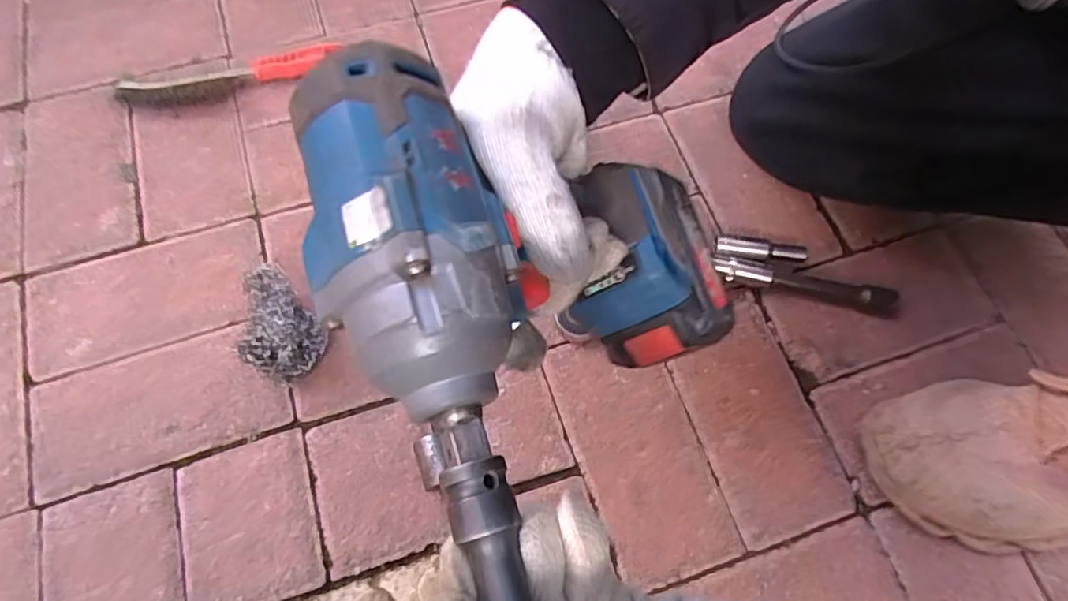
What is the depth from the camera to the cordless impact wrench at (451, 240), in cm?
27.9
